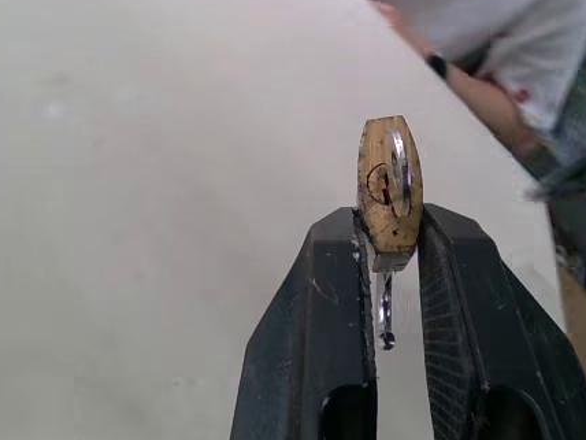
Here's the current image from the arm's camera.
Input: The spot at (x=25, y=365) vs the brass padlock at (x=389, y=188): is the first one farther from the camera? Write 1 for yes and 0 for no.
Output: 1
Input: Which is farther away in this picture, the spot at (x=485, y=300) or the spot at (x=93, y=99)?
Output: spot at (x=93, y=99)
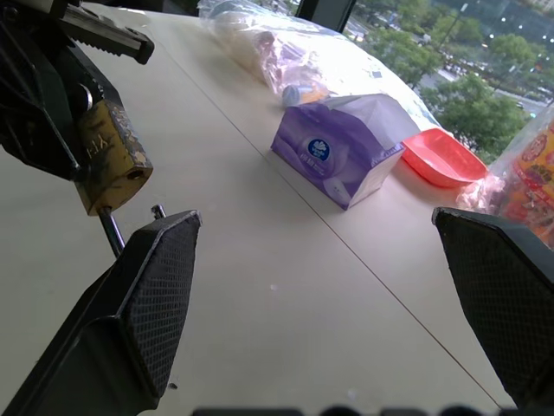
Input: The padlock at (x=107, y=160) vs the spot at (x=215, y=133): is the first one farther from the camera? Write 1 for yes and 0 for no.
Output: 0
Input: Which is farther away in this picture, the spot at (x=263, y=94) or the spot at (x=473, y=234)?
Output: spot at (x=263, y=94)
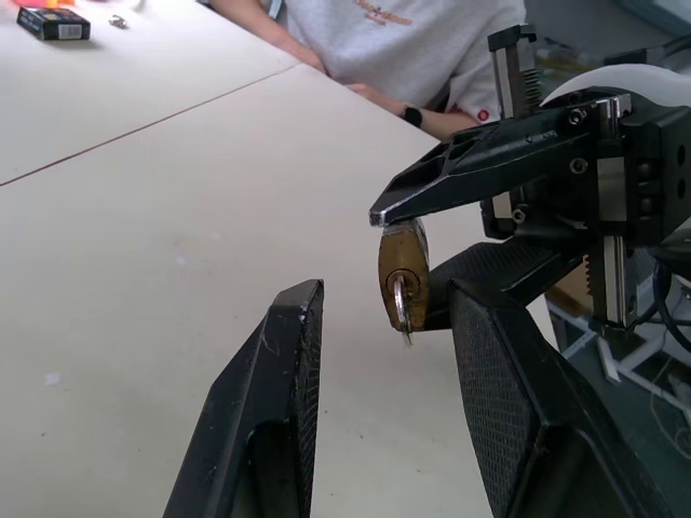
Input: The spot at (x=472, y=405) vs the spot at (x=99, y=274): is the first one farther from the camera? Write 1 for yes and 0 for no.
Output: 0
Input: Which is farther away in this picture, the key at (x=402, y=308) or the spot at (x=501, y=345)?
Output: key at (x=402, y=308)
